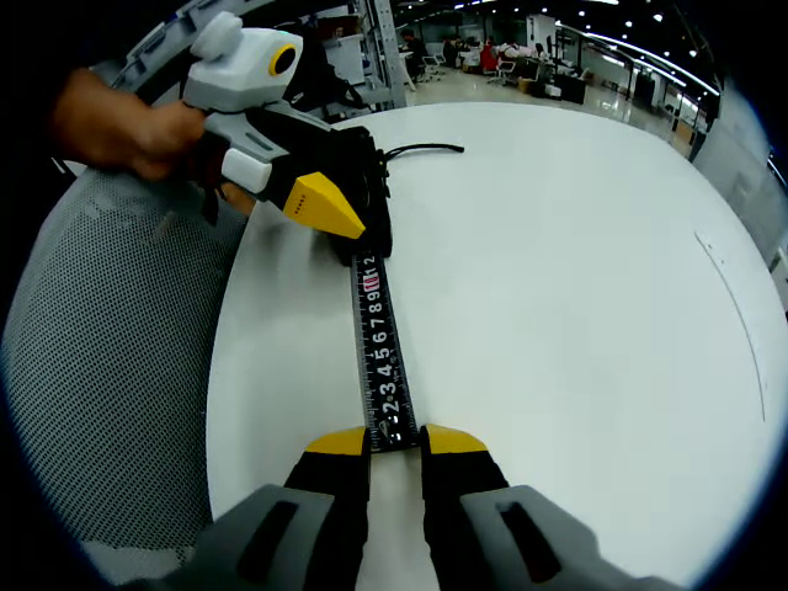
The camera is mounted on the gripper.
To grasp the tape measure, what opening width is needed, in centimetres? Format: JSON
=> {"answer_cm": 2.2}
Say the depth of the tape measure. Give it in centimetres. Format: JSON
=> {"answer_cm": 11.5}
